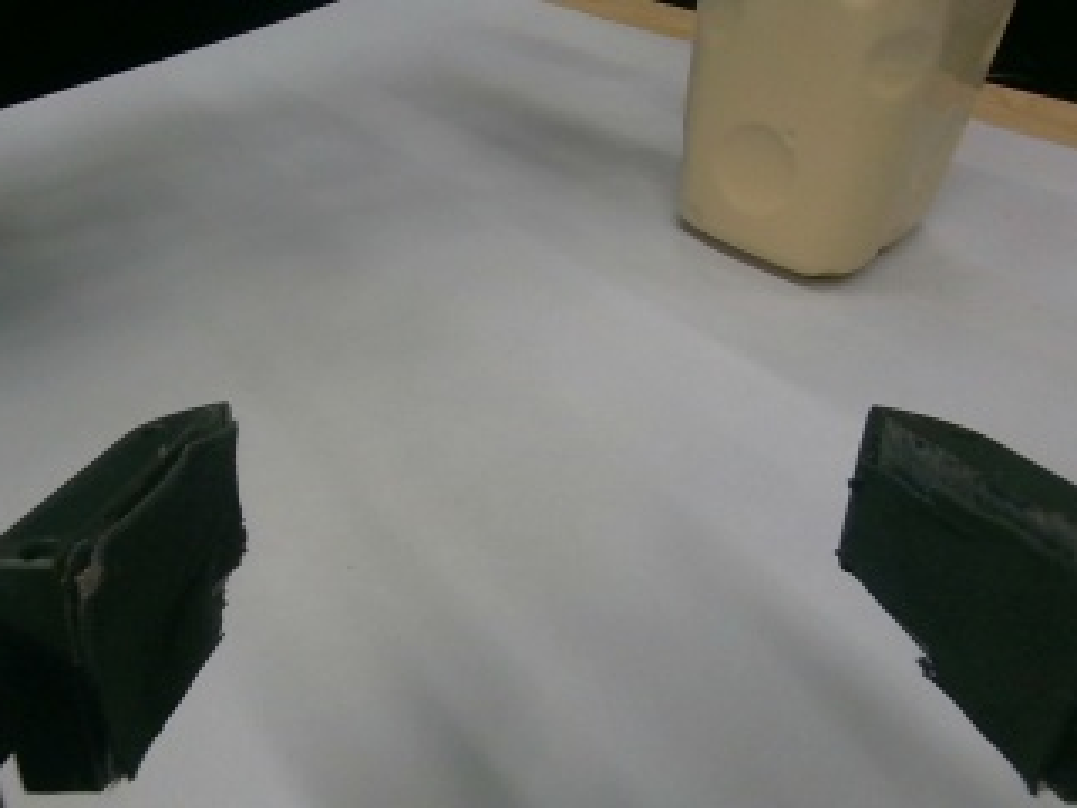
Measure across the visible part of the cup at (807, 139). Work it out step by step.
Real span: about 9.9 cm
Opposite edges: (684, 139), (960, 139)
Apparent span = 960 - 684 = 276 px
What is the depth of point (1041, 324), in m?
0.25
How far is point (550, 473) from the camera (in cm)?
22.5
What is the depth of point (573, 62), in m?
0.45
